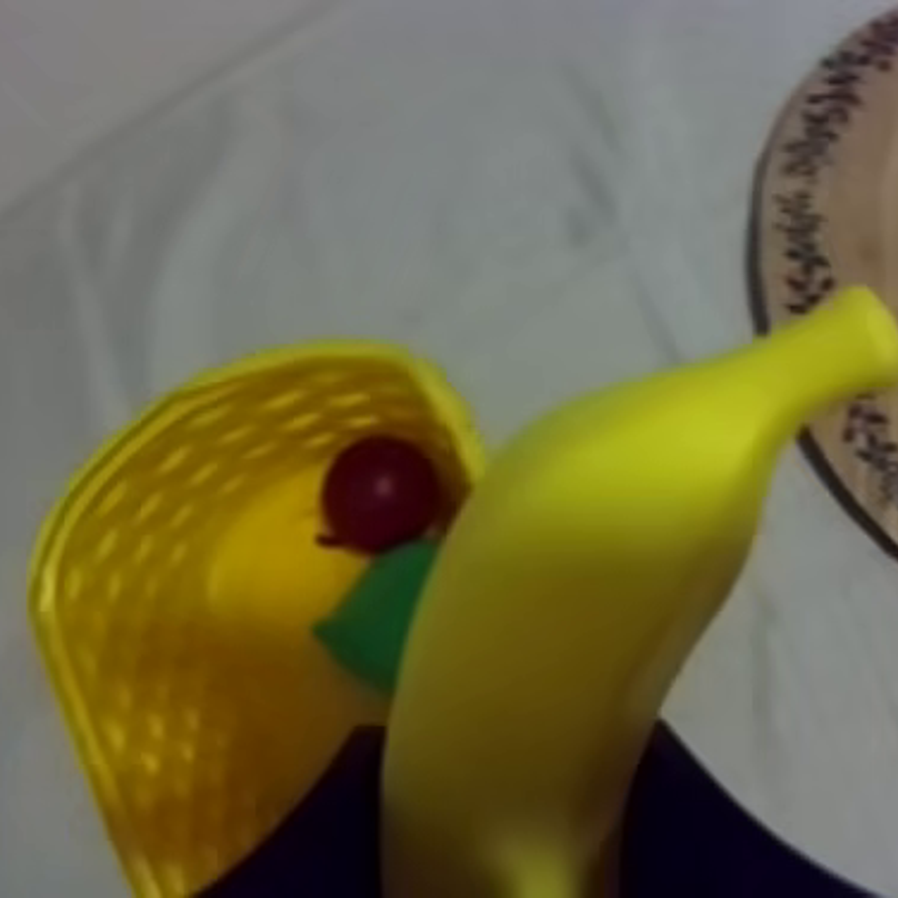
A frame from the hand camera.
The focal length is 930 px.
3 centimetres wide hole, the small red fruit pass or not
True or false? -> False.
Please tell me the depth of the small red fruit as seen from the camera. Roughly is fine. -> The camera is 38 centimetres from the small red fruit.
